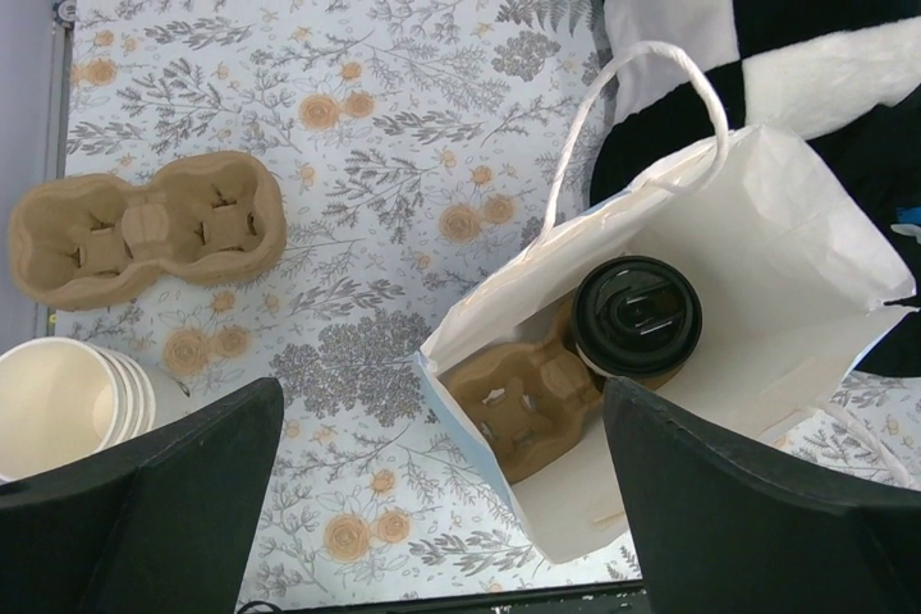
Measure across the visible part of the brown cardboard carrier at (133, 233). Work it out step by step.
Real size ≈ 21.8 cm
Edges: (10, 255), (282, 208)
Size in the image = √((282 - 10)² + (255 - 208)²) = 276 px
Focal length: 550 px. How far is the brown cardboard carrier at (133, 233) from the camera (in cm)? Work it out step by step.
Distance = focal length × real size / size in the image = 550 × 21.8 / 276 = 43.4 cm
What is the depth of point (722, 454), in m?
0.090
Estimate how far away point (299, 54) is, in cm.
56.0
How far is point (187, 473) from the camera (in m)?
0.095
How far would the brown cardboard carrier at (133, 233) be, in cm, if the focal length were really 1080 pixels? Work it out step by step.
Distance = focal length × real size / size in the image = 1080 × 21.8 / 276 = 85.3 cm
